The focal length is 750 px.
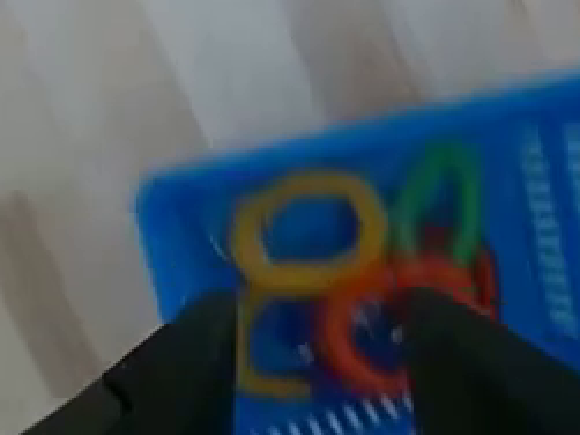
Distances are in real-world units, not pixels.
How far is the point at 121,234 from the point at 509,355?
7.94 inches

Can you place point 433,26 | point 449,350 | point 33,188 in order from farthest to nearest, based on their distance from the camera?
1. point 433,26
2. point 33,188
3. point 449,350

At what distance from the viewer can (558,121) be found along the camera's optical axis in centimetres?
25.5

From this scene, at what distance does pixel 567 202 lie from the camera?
266 mm

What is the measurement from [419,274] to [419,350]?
6.10 inches

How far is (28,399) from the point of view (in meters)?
0.265

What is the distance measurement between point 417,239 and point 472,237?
2.2 centimetres

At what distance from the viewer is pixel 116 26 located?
25.8 centimetres

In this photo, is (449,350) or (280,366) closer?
(449,350)

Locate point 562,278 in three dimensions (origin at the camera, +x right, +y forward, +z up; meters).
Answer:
(0.099, 0.280, -0.022)

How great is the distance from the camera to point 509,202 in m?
0.291

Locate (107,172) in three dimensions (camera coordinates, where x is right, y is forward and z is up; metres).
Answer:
(-0.065, 0.262, 0.016)

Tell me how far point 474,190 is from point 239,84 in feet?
0.308

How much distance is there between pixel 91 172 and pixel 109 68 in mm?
37

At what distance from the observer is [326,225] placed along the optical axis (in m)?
0.278

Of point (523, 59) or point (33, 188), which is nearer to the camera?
point (33, 188)

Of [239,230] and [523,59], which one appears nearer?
[239,230]

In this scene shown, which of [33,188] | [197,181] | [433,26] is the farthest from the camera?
[433,26]

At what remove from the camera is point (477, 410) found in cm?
8.1

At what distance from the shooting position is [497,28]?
28.6cm

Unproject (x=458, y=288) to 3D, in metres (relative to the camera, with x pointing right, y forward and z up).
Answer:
(0.056, 0.255, -0.023)

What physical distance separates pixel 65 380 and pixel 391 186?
0.137 metres

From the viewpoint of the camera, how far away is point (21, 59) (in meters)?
0.253
